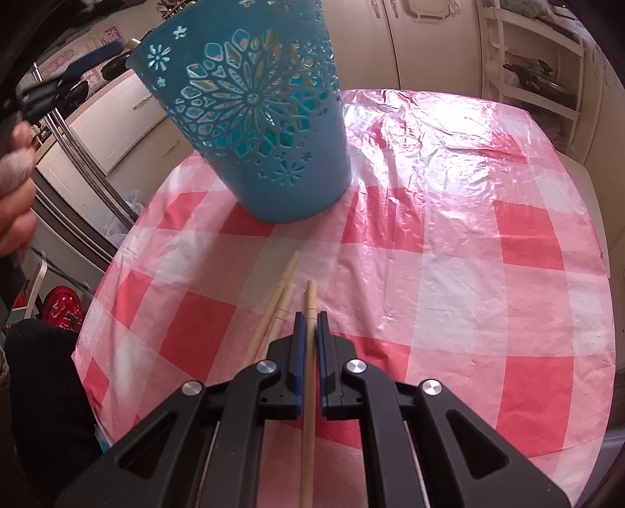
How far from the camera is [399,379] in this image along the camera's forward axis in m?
0.105

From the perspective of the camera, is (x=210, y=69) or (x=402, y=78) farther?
(x=402, y=78)

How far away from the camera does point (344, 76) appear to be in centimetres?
85.9

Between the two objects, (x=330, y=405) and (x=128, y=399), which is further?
(x=128, y=399)

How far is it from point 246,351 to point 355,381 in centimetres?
8.6

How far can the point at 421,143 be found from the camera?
19.7cm

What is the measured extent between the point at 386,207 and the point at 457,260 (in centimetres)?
6.6

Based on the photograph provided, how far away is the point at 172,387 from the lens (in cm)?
13.6

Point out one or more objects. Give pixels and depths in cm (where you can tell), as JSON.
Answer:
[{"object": "pink-checked plastic tablecloth", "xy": [449, 235], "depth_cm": 14.1}, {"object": "teal perforated plastic basket", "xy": [249, 117], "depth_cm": 10.9}, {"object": "pale wooden chopsticks", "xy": [310, 351]}]

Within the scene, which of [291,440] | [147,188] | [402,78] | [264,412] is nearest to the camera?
[264,412]

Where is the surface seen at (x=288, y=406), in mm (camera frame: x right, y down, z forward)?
(-8, 45, 65)

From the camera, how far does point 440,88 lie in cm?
73.3

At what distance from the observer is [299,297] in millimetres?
149

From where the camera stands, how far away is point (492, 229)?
0.436ft

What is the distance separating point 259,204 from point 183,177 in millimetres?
206

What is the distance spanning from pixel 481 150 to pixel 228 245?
10.04 inches

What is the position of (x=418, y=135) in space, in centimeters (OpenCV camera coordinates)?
(10.9, -13.1, 20.5)

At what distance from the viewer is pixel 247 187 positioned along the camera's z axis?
0.156 meters
